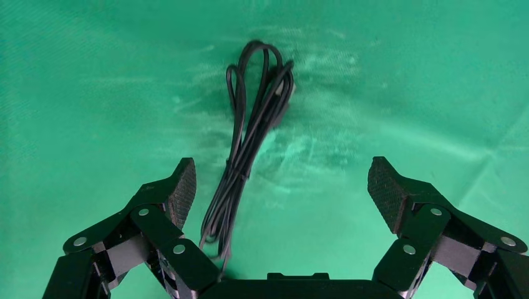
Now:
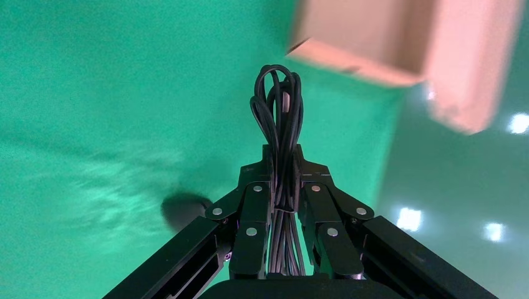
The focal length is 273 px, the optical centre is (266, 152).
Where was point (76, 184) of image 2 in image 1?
[161, 110]
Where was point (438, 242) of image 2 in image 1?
out of view
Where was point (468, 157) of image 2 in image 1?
out of view
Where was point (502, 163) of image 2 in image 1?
out of view
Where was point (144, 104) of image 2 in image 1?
out of view
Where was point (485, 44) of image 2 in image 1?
out of view
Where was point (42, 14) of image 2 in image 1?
out of view
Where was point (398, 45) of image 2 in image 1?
out of view
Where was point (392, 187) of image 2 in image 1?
out of view
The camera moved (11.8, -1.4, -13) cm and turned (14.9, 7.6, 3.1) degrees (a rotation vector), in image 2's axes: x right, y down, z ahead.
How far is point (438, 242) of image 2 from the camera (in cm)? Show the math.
In image 1: out of view, so can't triangulate
Depth by eye: about 46.9 cm
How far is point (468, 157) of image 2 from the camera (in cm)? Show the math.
In image 1: out of view, so can't triangulate
Depth by eye: about 46.4 cm
